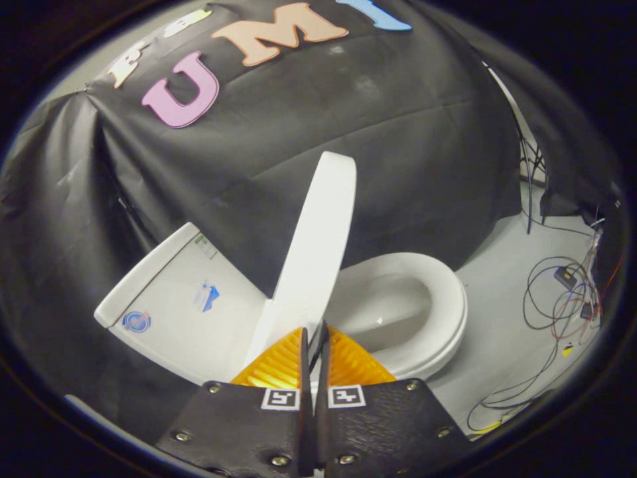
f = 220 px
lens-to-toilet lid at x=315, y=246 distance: 5.5 inches
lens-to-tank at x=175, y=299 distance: 12.6 inches
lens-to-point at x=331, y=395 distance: 2.5 inches
